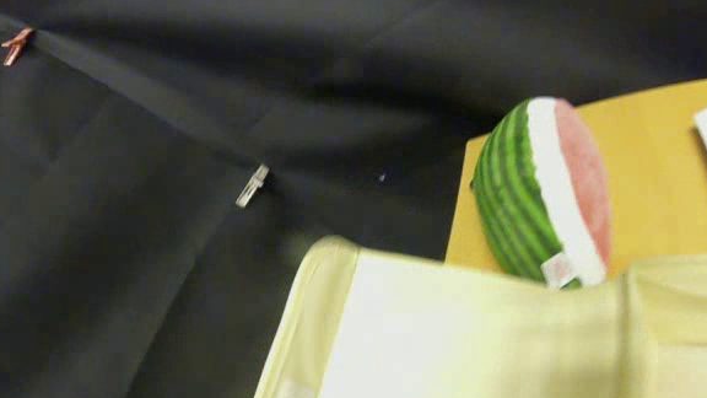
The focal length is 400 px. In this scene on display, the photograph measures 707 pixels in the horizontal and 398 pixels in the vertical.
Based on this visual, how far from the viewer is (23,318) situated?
1.722ft

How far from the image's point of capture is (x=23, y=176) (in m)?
0.598

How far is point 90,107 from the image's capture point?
0.709m

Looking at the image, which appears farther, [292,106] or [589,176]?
[292,106]

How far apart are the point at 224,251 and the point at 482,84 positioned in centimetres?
64.4

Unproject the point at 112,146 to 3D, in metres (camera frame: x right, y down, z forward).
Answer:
(-0.486, -0.155, 0.728)

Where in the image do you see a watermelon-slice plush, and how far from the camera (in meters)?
(538,192), 0.389 meters

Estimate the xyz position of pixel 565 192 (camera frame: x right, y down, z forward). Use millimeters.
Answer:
(212, -20, 370)

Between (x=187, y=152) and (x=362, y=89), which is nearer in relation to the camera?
(x=362, y=89)

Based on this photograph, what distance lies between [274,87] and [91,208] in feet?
1.462

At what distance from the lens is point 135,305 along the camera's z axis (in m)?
0.679

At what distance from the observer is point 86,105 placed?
0.704 metres

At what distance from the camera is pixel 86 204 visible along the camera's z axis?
670 mm

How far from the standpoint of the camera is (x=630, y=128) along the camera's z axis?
19.26 inches

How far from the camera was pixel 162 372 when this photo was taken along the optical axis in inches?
26.03

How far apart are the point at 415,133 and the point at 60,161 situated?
715mm

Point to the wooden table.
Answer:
[662,149]

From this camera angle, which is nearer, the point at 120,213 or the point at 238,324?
the point at 120,213

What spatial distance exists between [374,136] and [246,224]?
356mm
